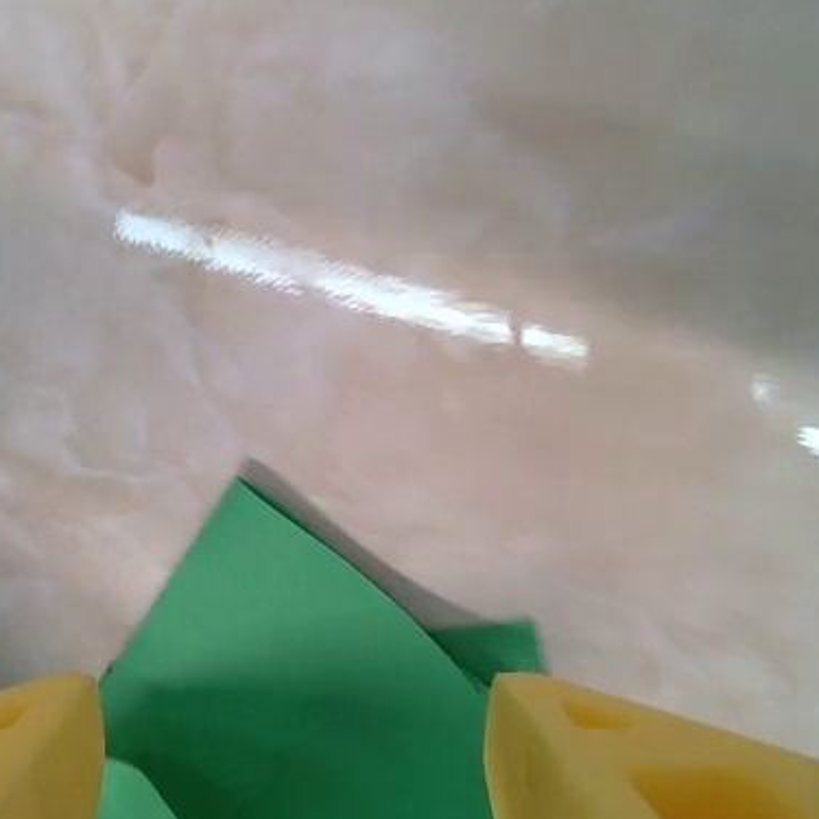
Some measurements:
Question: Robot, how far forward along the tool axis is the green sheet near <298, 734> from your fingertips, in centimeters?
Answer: 5.6

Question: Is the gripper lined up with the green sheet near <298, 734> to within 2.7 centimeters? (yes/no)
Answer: no

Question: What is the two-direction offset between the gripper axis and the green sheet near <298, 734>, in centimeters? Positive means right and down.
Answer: 0.1, 6.5

